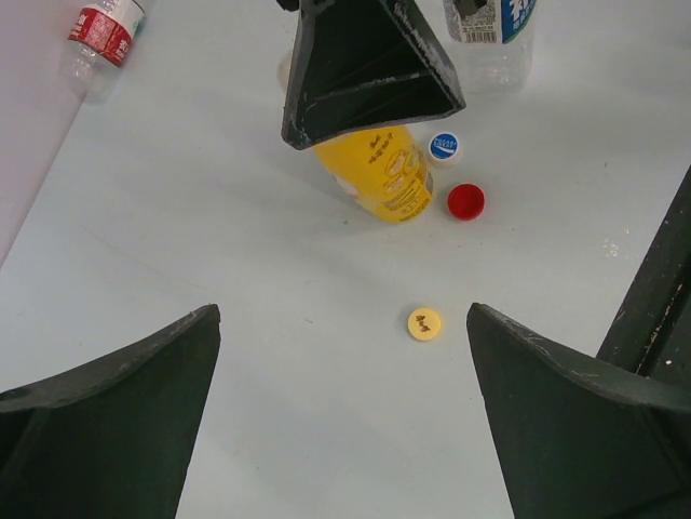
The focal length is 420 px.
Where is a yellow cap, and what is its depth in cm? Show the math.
Pixel: (423, 321)
Edges: (408, 324), (441, 324)
Span in pixels = 441 − 408 = 33 px
Real span ≈ 2.8 cm
Distance = focal length × real span / span in pixels = 420 × 2.8 / 33 = 35.6 cm
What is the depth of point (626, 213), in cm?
34.4
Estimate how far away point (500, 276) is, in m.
0.368
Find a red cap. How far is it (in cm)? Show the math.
Pixel: (466, 197)
Edges: (447, 202), (484, 202)
Span in pixels = 484 − 447 = 37 px
Real span ≈ 3.2 cm
Distance = focal length × real span / span in pixels = 420 × 3.2 / 37 = 36.3 cm
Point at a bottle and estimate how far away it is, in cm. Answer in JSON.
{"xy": [490, 56], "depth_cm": 34.3}
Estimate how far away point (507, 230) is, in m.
0.372
